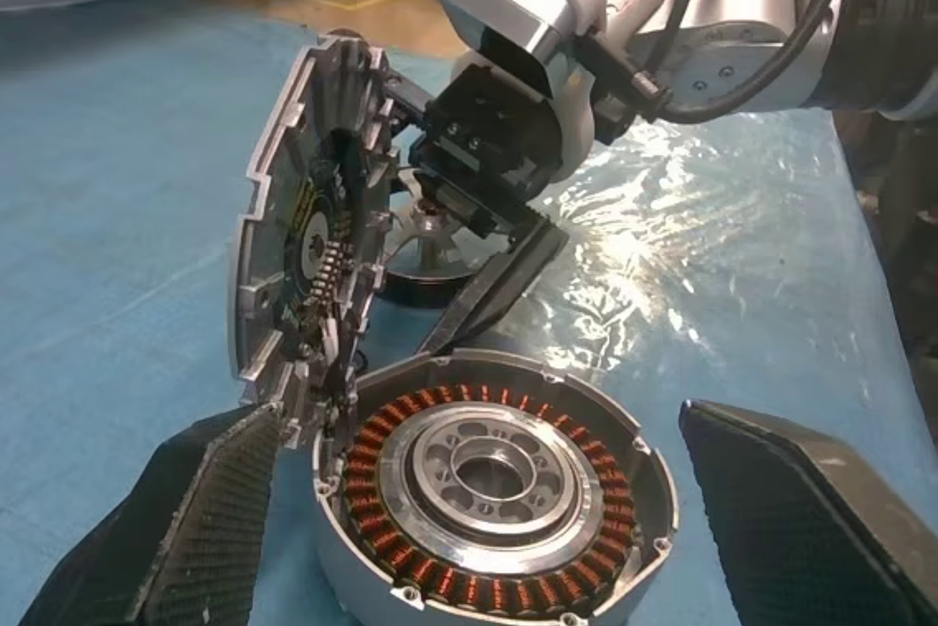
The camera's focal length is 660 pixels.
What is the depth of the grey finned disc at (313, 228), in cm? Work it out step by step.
Real size ≈ 8.0 cm
Endpoints: (283, 405), (347, 37)
Size in the image = √((347 - 283)² + (405 - 37)²) = 374 px
Depth = focal length × real size / size in the image = 660 × 8.0 / 374 = 14.1 cm
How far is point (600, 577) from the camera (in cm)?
15.6
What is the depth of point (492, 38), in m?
0.19
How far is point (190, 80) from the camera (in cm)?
48.7
